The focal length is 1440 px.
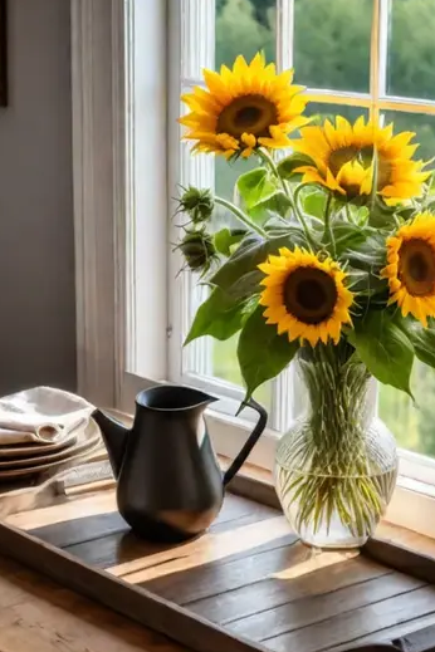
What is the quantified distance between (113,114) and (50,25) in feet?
1.02

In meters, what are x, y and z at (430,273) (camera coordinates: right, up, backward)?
(0.25, 0.06, -1.69)

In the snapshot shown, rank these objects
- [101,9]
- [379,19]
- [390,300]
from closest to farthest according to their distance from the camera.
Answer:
[390,300] < [379,19] < [101,9]

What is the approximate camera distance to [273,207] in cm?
192

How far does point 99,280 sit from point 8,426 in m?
0.51

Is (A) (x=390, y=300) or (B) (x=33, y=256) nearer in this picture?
(A) (x=390, y=300)

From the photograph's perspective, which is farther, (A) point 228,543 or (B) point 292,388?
(B) point 292,388

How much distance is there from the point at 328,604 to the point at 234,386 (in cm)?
88

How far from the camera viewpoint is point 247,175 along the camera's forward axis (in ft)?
6.41

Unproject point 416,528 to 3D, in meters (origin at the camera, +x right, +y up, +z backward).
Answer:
(0.29, -0.29, -2.09)

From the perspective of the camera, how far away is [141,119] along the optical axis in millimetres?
2608

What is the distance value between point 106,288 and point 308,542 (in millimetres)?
906

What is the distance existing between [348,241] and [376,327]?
0.40 ft

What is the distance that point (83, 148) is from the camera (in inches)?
105

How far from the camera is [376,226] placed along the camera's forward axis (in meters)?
1.80

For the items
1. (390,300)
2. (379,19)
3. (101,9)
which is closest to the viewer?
(390,300)

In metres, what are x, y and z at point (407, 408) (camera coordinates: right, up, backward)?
(0.30, -0.13, -2.23)

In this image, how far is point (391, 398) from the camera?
2258 mm

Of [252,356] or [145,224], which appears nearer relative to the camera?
[252,356]

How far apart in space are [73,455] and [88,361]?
504 mm

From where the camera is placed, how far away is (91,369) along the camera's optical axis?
2.75m

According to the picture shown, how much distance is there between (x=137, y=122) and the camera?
260 cm

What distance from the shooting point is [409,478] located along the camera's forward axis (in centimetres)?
218
